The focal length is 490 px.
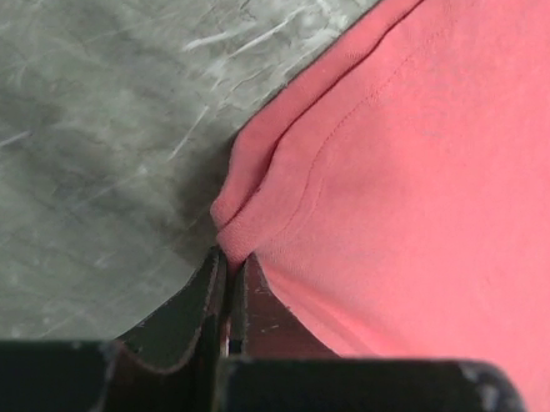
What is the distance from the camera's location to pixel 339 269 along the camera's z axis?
217mm

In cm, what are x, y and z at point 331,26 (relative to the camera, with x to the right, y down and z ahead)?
(1.9, -5.9, 16.2)

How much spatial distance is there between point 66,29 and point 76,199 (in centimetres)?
4.8

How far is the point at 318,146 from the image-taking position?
0.590 feet

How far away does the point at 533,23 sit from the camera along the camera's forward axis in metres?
0.22

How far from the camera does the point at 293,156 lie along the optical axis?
0.570 feet

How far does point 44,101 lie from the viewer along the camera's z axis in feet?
0.41

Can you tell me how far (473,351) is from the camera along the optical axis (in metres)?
0.33

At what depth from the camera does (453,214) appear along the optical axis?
9.91 inches

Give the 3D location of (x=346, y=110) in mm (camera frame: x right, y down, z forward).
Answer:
(26, -35, 180)

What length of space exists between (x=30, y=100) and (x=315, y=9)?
90mm

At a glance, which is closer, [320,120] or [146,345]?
[146,345]

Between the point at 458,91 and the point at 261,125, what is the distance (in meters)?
0.10

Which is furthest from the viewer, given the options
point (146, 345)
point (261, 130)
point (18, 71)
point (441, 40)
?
point (441, 40)

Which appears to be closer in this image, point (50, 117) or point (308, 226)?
point (50, 117)

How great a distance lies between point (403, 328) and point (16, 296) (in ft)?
0.66

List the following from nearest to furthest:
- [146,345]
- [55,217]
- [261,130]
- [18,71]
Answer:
[146,345] → [18,71] → [55,217] → [261,130]

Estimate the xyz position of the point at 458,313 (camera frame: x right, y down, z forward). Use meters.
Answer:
(0.111, 0.066, 0.301)

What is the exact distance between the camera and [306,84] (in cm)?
16.6

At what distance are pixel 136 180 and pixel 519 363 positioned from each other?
361 millimetres

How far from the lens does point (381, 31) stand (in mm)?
173

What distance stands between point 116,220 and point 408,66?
121 mm
